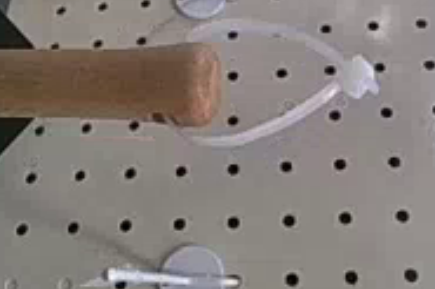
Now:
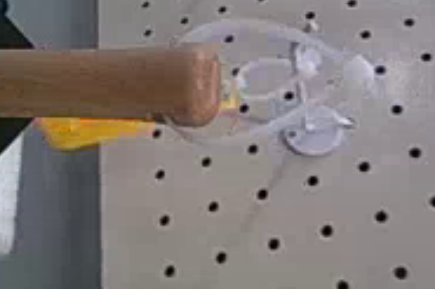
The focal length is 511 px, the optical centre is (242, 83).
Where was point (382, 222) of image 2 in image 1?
[232, 81]
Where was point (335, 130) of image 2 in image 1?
[217, 1]
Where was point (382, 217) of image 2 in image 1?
[233, 77]
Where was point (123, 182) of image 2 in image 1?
[28, 11]
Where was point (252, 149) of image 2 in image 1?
[145, 5]
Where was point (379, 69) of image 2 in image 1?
out of view
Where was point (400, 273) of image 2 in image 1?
[232, 121]
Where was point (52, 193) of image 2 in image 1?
out of view
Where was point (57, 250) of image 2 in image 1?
out of view
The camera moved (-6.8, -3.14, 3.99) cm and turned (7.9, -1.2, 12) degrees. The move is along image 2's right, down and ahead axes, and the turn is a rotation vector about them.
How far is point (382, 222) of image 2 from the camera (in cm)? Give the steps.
Same point in image 1: (232, 81)
Lens distortion: small
Without the rotation = (232, 81) rotated by (-7.9, 1.2, -12) degrees = (250, 152)
Parallax in x = 250 − 382 = -132 px
Pixels from centre = 250 − 242 = 8 px
Depth = (focal length × move right − pixels from centre × move ahead) / parallax = (511 × (-6.8) − 8 × 3.99) / (-132) = (-3474.8 − 31.92) / (-132) = -3506.72 / (-132) = 26.6 cm
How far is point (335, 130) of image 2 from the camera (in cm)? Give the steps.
Same point in image 1: (217, 1)
Lens distortion: small
Without the rotation = (217, 1) rotated by (-7.9, 1.2, -12) degrees = (219, 77)
Parallax in x = 219 − 335 = -116 px
Pixels from centre = 219 − 242 = -23 px
Depth = (focal length × move right − pixels from centre × move ahead) / parallax = (511 × (-6.8) − (-23) × 3.99) / (-116) = (-3474.8 − (-91.77)) / (-116) = -3383.03 / (-116) = 29.2 cm
